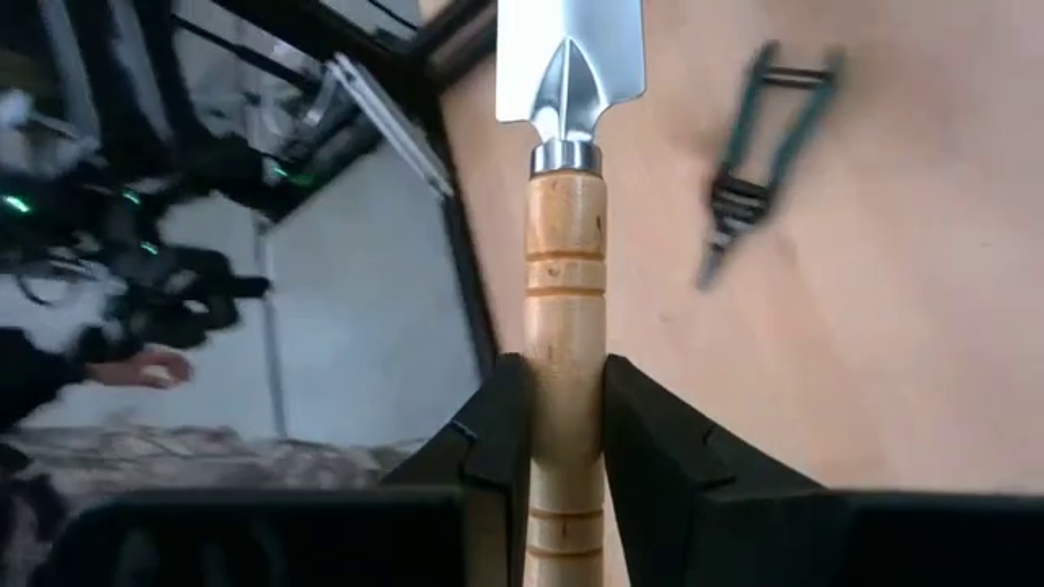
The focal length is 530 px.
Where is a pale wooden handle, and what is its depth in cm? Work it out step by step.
Pixel: (566, 193)
Opposite edges: (535, 379), (601, 379)
Apparent size = 601 - 535 = 66 px
True size: about 1.2 cm
Distance = focal length * true size / apparent size = 530 * 1.2 / 66 = 9.6 cm
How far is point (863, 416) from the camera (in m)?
0.292
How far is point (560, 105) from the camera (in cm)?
10.6
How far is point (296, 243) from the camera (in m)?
1.890
